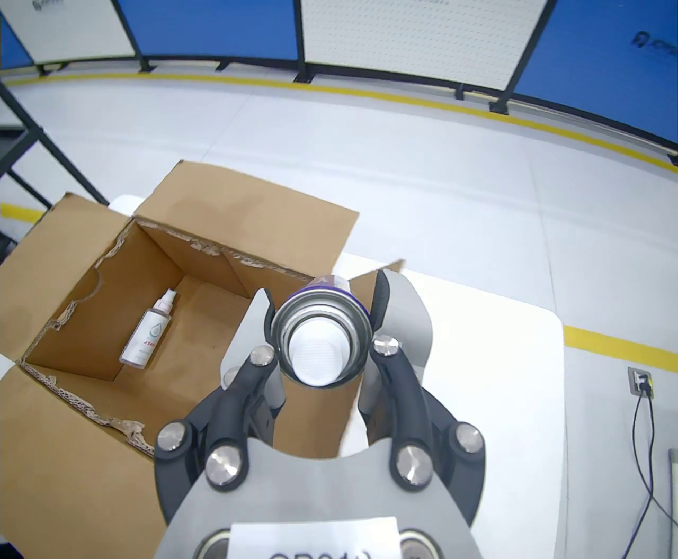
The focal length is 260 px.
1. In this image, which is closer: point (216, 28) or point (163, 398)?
Comparing how far point (216, 28) and point (163, 398) are from the camera, the nearer is point (163, 398).
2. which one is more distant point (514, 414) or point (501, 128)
From the camera's viewpoint, the farther of point (514, 414) and point (501, 128) is point (501, 128).
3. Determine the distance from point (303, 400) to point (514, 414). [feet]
A straight line from point (303, 400) to point (514, 414) would be 1.1 ft long.
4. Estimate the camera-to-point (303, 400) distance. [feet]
From the lens, point (303, 400) is about 1.3 ft away.
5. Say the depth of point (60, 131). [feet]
Point (60, 131) has a depth from the camera of 5.4 ft.
